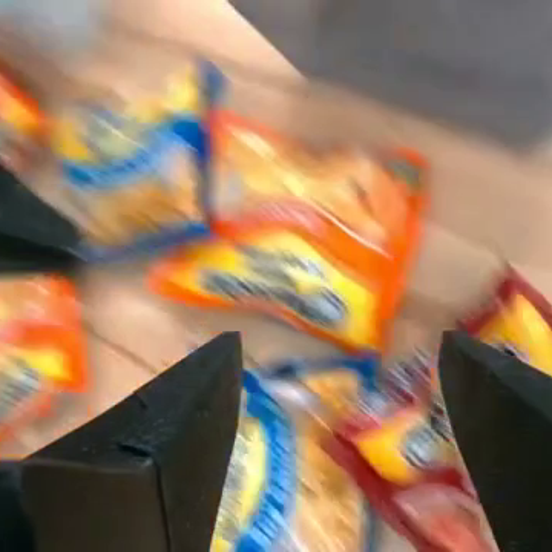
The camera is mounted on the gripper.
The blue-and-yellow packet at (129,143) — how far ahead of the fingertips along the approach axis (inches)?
About 9.3 in

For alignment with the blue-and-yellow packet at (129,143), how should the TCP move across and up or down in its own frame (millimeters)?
125 mm to the left; 22 mm up

